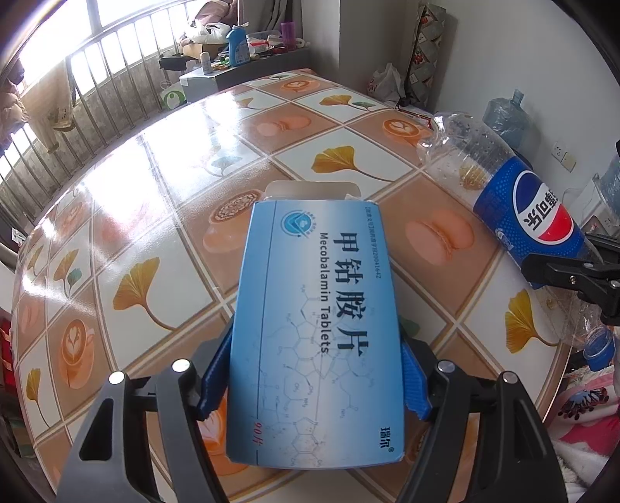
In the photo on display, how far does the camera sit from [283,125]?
0.769ft

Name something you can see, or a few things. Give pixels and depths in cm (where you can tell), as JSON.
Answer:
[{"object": "patterned table", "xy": [155, 194], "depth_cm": 18.9}, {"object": "barred window", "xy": [78, 97]}, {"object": "blue medicine box", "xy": [318, 329], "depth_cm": 9.1}, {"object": "cluttered cabinet", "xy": [248, 58]}]

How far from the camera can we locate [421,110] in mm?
1049

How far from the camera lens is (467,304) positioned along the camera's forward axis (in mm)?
128

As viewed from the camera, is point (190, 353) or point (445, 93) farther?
point (445, 93)

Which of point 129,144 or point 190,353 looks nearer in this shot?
point 190,353

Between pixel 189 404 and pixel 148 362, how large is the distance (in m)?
0.088

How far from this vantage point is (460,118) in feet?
0.439

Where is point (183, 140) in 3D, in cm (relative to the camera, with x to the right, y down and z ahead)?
(-15.8, -14.8, 23.7)

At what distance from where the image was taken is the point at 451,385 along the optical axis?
0.061m

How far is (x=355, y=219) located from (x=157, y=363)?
0.144m

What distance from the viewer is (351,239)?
0.113m

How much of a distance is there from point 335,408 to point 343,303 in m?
0.042

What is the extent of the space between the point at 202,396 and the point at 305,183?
14.2cm

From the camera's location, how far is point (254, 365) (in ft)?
0.271

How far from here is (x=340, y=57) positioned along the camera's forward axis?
0.884m

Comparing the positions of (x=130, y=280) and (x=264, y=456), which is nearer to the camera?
(x=264, y=456)

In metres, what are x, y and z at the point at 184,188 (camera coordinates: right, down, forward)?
(-0.115, -0.066, 0.188)
